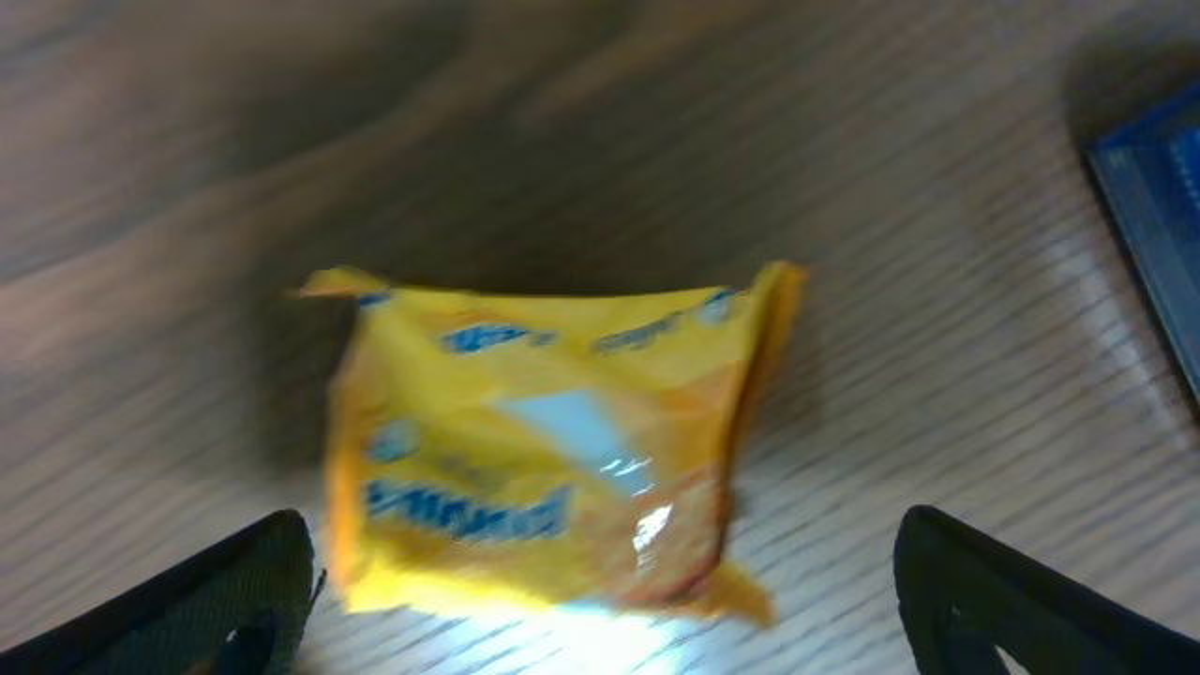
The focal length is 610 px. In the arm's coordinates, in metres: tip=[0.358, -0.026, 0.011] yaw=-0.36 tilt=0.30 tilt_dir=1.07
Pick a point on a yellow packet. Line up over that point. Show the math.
Yellow packet: pixel (539, 413)
Where the gripper would land: (593, 557)
Gap right in the picture ~ -0.007 m
Gap up in the picture ~ 0.025 m
Picture right, in the arm's axes = (cos(yaw), sin(yaw)) = (cos(-0.36), sin(-0.36)) = (0.936, -0.352)
Picture up, in the arm's axes = (-sin(yaw), cos(yaw)) = (0.352, 0.936)
Move = gap right * picture right + gap up * picture up = -0.007 * (0.936, -0.352) + 0.025 * (0.352, 0.936) = (0.002, 0.026) m
New position = tip + move = (0.358, -0.026) + (0.002, 0.026) = (0.360, 0.000) m
Distance to move = sqrt(0.002**2 + 0.026**2) = 0.026 m
Lined up before the move (within 0.02 m)? 0.026 >= 0.02, so no
